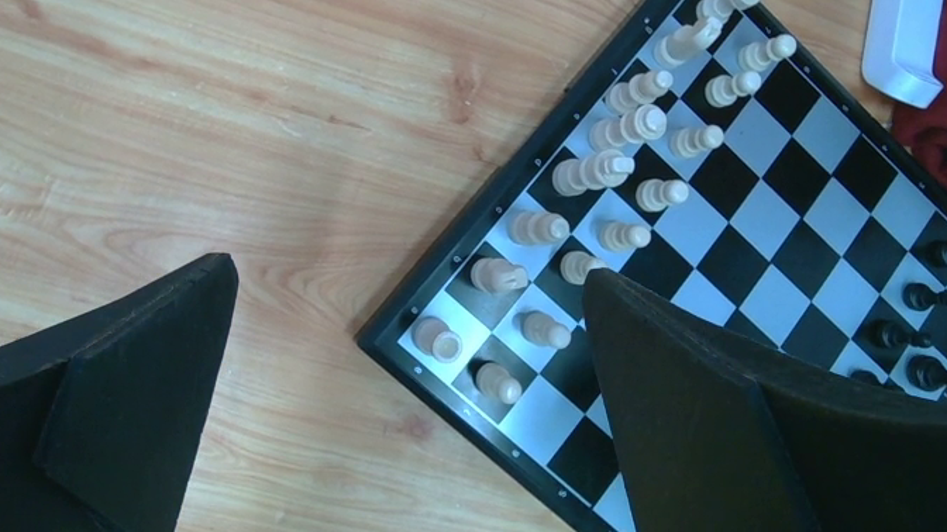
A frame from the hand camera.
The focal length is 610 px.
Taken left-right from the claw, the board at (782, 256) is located 7.8 inches to the right.
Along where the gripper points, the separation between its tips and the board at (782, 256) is 4.2 inches.
